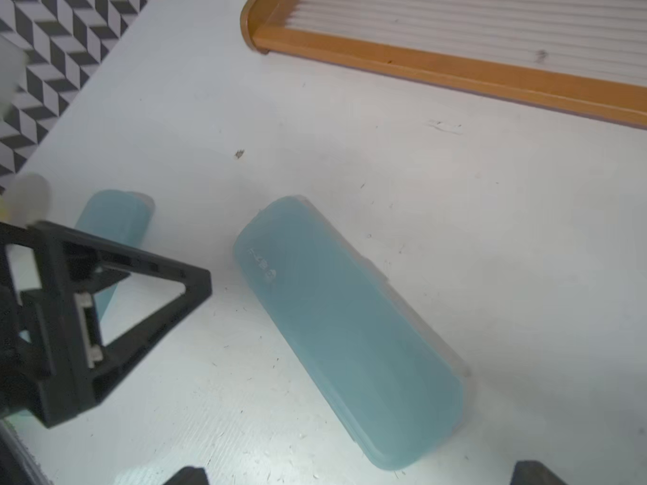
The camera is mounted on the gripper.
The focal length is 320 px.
Q: The teal pencil case at (347, 331) is how far from the shelf at (550, 92)? Report lengths in inches. Roughly is fine. Number only.
A: 8
Q: How much distance separates the camera from the teal pencil case at (347, 331)? Report lengths in inches. Roughly is fine. Number only.
A: 9
Q: How wide must the gripper open to fit around the teal pencil case at (347, 331)? Report lengths in inches. Roughly is fine. Number only.
A: 3
